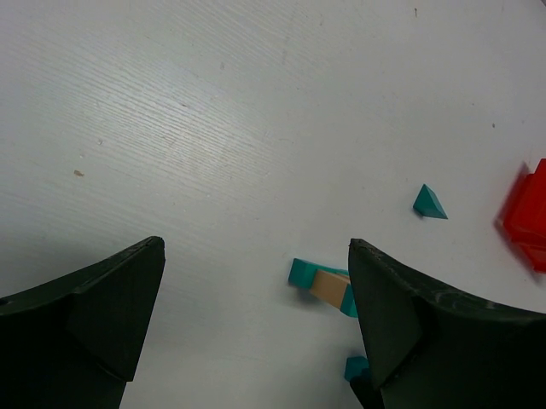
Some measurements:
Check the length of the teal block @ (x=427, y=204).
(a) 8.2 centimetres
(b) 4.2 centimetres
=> (b)
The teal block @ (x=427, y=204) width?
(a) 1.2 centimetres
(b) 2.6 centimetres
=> (b)
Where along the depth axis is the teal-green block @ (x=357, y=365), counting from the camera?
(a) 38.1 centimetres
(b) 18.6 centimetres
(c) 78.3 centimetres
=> (a)
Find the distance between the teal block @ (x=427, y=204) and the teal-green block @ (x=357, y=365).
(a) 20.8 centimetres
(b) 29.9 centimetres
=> (a)
